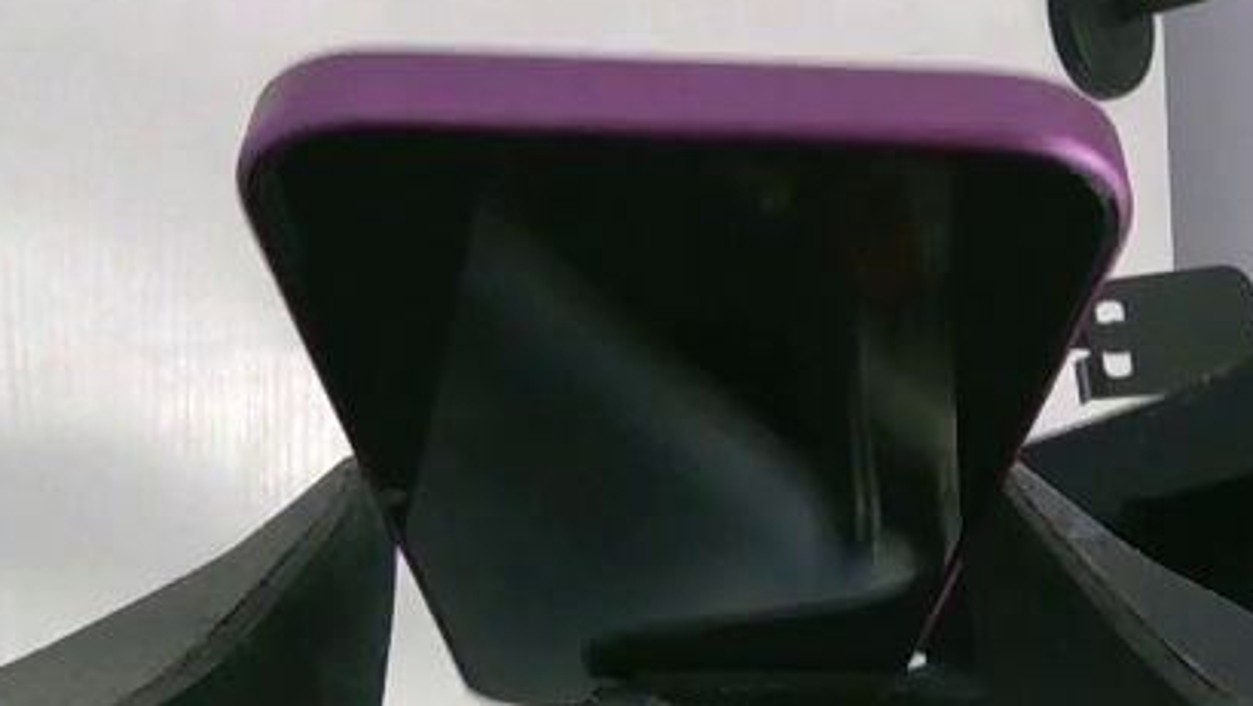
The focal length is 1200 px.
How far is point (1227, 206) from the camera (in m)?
0.892
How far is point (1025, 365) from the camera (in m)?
0.108
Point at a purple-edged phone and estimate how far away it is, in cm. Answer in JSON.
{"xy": [683, 343], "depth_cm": 10.6}
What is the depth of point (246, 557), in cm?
10.7
